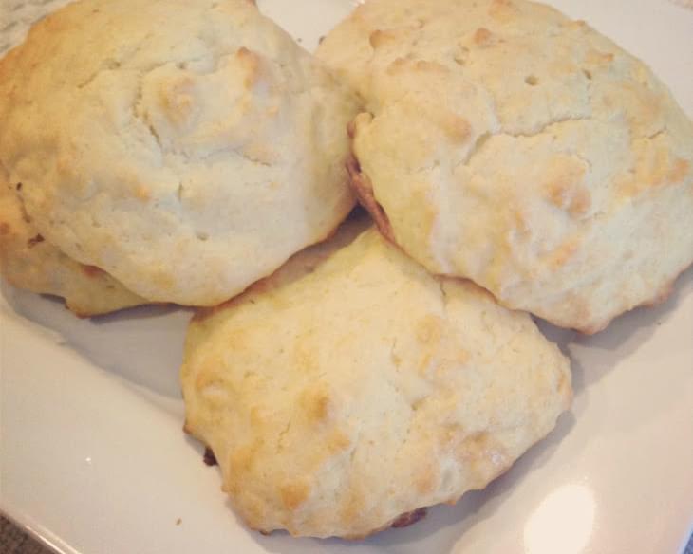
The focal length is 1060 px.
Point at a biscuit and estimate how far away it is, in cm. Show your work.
Pixel: (364, 389)
Opposite edges: (187, 403), (569, 375)
Span in the image = √((569 − 187)² + (403 − 375)²) = 383 px
Physical span ≈ 8.0 cm
Depth = focal length × physical span ÷ span in the image = 1060 × 8.0 ÷ 383 = 22.1 cm
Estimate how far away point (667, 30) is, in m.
0.282
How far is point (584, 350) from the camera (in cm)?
24.8
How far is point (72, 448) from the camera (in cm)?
23.2
